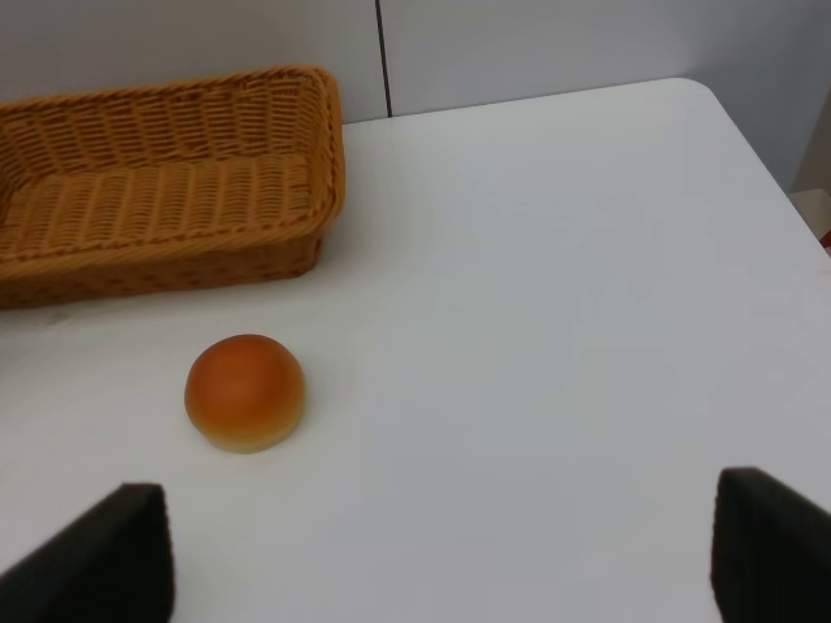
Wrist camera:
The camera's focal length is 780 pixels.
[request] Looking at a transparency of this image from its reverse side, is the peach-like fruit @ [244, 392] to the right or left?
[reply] Right.
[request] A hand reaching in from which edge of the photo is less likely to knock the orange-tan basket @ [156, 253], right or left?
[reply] Right.
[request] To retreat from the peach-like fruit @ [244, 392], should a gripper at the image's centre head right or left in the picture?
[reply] Right.
